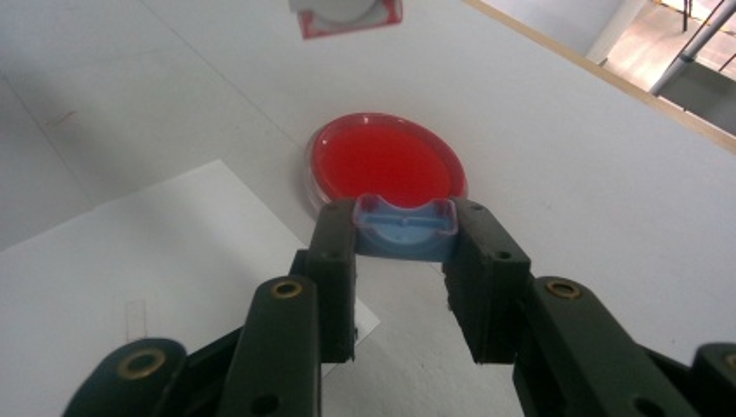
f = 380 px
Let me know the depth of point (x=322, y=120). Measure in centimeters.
I'd estimate 21.2cm.
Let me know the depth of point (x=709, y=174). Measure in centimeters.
I'd estimate 27.0cm.
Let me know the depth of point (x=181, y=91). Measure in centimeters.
I'd estimate 20.1cm.
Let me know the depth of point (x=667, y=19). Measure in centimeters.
I'd estimate 303.6cm.
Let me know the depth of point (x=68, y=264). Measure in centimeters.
I'd estimate 12.9cm.
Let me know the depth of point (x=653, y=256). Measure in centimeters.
I'd estimate 20.1cm.
